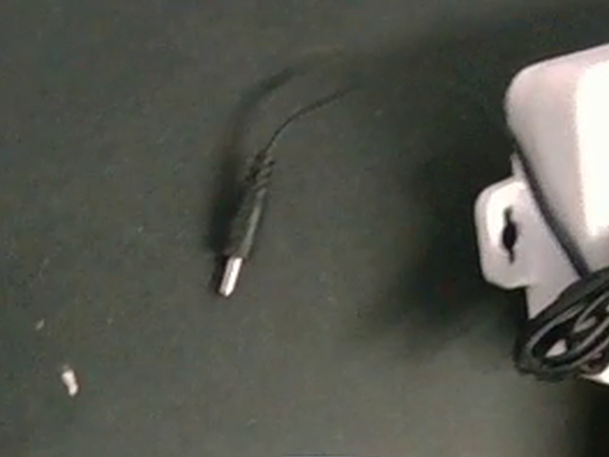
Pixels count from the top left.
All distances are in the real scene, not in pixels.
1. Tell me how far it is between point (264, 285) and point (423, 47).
~83 millimeters
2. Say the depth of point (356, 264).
~235 millimeters
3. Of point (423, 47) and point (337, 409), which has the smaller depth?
point (337, 409)
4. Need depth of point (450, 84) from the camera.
~258 millimeters
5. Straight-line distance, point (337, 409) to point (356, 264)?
~38 millimeters
